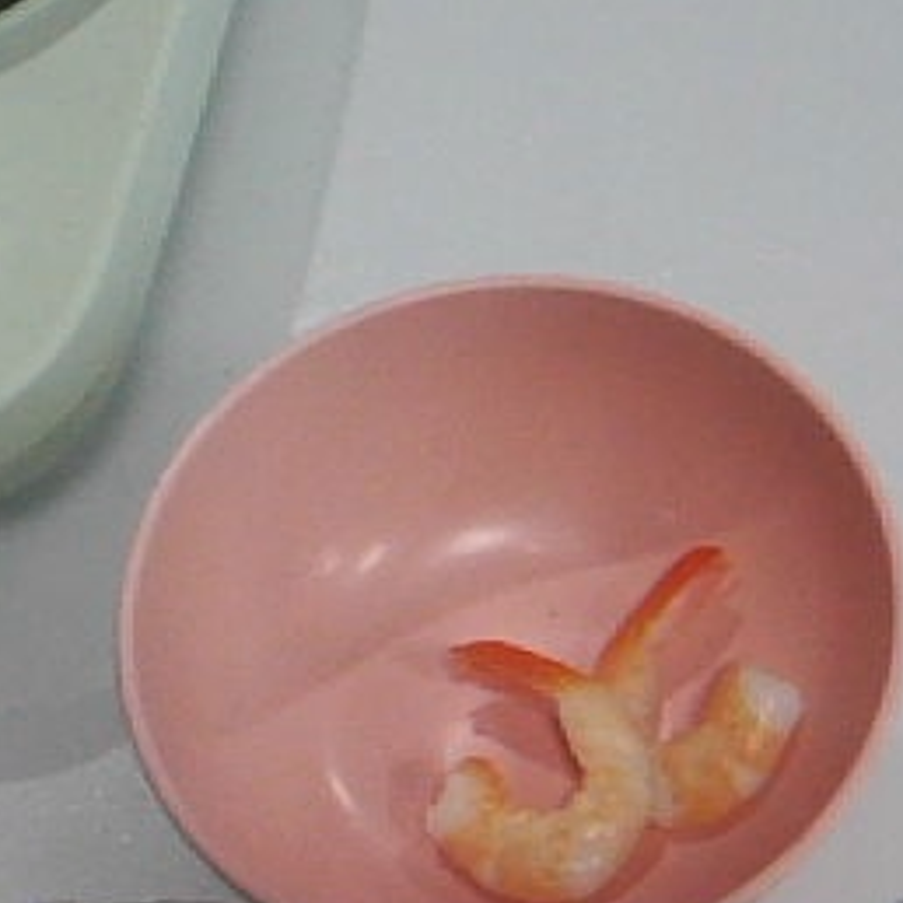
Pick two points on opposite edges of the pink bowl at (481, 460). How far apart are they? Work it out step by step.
Actual size ≈ 13.2 cm
Edges: (120, 630), (901, 630)
Size in pixels = 901 - 120 = 781 px
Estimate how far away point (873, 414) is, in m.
0.380
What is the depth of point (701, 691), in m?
0.331
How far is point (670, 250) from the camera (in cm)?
40.6
